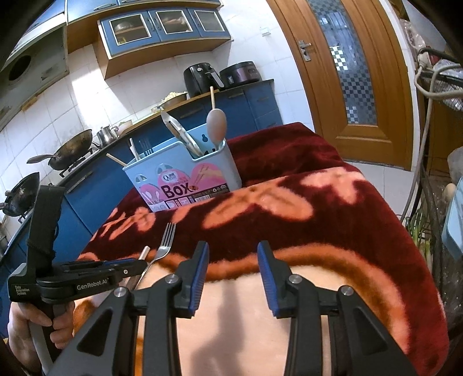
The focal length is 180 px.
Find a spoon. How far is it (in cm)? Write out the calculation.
Position in the image: (216, 120)
Edge pixels: (206, 118), (226, 118)
Apparent size = 226 − 206 = 20 px
Physical size ≈ 2.6 cm
Distance from the camera = focal length × physical size / apparent size = 180 × 2.6 / 20 = 23.4 cm
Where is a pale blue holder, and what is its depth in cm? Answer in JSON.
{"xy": [169, 154], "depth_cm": 24.9}
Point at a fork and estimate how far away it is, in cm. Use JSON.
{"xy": [167, 238], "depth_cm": 22.9}
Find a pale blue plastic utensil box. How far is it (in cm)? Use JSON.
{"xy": [169, 179], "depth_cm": 27.4}
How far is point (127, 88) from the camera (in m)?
0.954
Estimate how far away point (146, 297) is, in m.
0.069
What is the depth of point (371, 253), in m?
0.109
